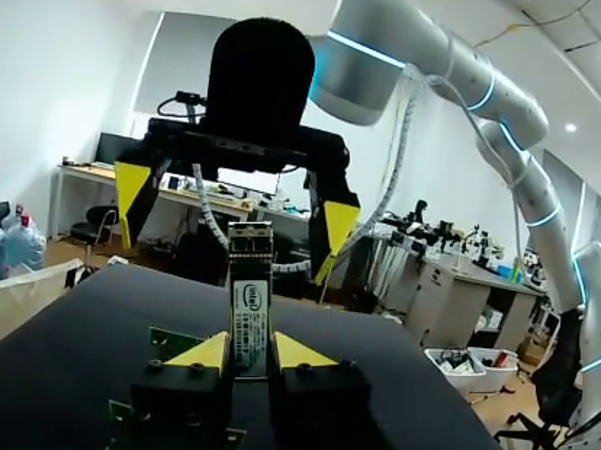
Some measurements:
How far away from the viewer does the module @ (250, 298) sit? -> Roughly 110 mm.
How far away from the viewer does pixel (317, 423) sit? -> Roughly 72 mm.
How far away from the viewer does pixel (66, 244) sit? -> Roughly 2204 mm.
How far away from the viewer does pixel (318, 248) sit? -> Roughly 154 mm.
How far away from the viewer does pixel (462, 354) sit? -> Roughly 1776 mm.
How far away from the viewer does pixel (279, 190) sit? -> Roughly 2936 mm.
